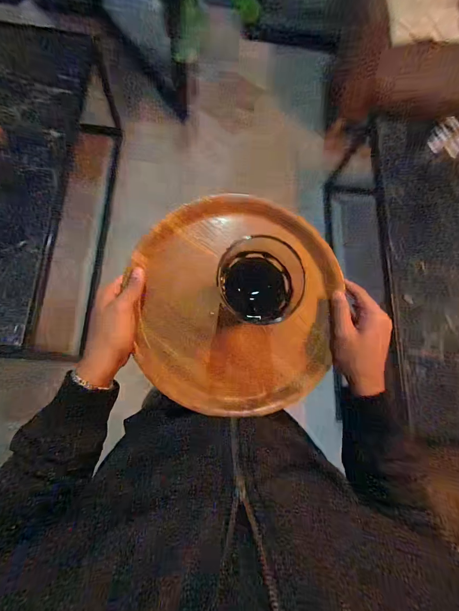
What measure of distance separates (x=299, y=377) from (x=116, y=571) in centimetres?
29.6

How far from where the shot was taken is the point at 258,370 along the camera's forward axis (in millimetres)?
408

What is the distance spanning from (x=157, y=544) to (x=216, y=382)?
0.19 m

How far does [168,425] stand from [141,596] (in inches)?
6.81

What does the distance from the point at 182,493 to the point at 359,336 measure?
0.30m

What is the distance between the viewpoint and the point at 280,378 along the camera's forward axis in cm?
40.2

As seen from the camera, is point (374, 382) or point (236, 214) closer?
point (374, 382)

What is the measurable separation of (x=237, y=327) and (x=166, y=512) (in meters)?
0.24

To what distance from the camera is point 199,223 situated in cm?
42.2

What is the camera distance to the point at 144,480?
37.4 centimetres

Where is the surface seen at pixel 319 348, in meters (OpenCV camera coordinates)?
(0.123, 0.059, 0.413)

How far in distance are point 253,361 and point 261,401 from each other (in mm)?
53

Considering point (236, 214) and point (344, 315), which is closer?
point (344, 315)

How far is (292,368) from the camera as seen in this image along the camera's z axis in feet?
1.33

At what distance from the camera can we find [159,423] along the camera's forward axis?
407mm

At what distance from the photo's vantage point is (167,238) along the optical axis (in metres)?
0.41

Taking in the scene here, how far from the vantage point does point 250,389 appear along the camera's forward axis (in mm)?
403

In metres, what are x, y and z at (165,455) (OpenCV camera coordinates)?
(-0.084, 0.198, 0.396)

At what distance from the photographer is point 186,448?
1.336 feet

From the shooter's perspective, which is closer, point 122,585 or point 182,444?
point 122,585

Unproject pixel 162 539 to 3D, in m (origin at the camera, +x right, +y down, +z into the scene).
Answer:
(-0.079, 0.276, 0.355)
